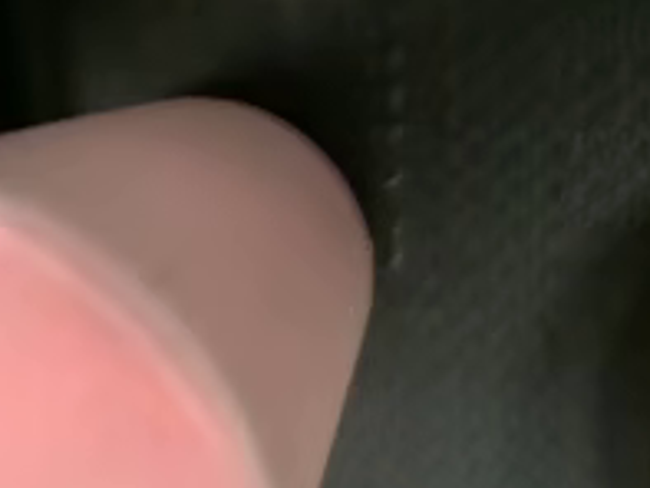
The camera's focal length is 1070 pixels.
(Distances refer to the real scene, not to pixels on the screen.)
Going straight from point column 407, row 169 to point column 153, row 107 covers forty-three millimetres.
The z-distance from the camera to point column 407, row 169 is one hundred seventy-nine millimetres.
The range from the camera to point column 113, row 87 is one hundred eighty-eight millimetres.
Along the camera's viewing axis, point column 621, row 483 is one hundred eighty-nine millimetres out.
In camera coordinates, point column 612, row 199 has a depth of one hundred seventy-one millimetres.
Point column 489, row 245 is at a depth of one hundred eighty millimetres.
